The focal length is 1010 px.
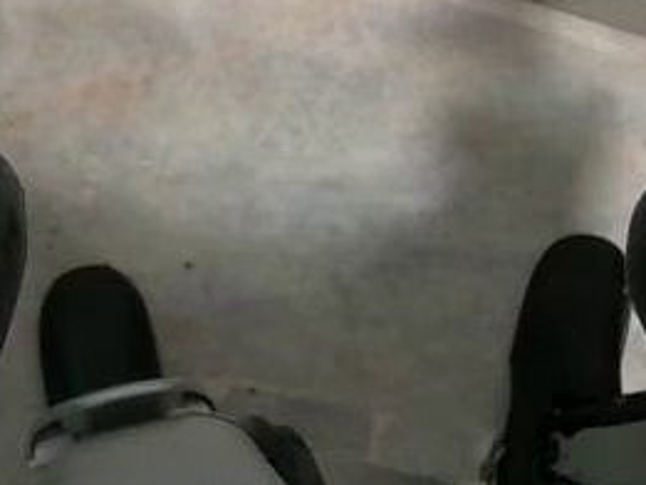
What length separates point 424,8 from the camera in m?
0.64

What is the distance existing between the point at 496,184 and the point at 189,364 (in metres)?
0.23

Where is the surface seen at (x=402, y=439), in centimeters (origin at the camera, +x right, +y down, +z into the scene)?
(4.8, 12.2, 66.0)

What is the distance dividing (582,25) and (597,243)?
14.4 cm

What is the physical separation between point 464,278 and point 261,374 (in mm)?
144

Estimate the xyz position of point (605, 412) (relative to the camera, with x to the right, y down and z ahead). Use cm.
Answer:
(14.8, 8.8, 55.6)

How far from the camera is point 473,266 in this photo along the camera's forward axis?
664 mm

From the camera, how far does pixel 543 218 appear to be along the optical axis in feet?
2.20

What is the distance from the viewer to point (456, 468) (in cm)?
66.8

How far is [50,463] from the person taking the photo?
25.7 cm

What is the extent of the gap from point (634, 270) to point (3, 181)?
0.211 feet

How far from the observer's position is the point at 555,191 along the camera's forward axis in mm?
672

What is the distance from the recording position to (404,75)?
0.64 m

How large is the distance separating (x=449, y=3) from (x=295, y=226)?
0.18 m

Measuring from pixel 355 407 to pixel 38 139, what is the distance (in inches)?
10.21

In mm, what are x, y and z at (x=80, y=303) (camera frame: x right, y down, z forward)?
(-144, 35, 595)

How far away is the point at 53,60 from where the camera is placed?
1.967 feet

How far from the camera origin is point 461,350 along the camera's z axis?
66.5 centimetres
